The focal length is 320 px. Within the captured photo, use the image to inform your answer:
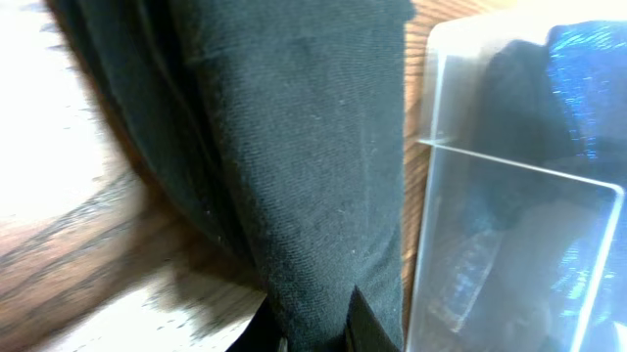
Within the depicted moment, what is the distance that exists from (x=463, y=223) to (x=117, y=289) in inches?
7.33

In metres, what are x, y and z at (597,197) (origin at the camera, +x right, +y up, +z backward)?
(0.131, -0.009, -0.146)

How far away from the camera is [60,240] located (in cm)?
7.1

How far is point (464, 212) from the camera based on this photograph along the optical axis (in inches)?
7.77

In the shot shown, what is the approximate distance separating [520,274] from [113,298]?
0.20 metres

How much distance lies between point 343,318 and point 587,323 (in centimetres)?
16.0

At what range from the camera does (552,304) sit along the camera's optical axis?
166mm

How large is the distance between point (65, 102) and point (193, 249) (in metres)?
0.05

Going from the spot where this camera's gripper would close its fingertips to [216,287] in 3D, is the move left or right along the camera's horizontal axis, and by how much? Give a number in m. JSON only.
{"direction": "left", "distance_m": 0.032}

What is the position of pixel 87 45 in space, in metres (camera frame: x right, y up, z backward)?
(-0.049, 0.028, -0.067)

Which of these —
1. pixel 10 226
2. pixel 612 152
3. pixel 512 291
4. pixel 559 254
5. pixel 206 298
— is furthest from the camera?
pixel 512 291

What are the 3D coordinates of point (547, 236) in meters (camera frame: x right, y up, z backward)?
(0.122, -0.031, -0.166)

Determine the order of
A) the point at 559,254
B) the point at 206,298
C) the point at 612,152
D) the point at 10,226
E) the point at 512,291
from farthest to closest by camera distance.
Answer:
the point at 512,291, the point at 559,254, the point at 612,152, the point at 206,298, the point at 10,226

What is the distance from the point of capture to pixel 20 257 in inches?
2.61

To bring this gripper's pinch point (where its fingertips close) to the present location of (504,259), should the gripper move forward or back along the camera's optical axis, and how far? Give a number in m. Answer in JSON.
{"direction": "forward", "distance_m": 0.090}

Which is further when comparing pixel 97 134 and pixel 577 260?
pixel 577 260

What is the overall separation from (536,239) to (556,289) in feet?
0.09

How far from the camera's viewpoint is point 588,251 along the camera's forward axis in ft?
0.49

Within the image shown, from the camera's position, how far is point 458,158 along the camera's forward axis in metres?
0.20

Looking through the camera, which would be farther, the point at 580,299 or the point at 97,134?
the point at 580,299

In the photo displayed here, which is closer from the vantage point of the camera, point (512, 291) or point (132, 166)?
point (132, 166)

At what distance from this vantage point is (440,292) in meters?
0.22

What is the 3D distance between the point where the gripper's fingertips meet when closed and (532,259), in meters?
0.14

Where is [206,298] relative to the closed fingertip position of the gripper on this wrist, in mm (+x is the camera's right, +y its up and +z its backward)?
(-35, -6, -9)

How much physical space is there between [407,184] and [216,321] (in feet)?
0.45

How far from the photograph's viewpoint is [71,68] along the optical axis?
0.219 feet

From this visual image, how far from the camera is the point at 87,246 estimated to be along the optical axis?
0.07 meters
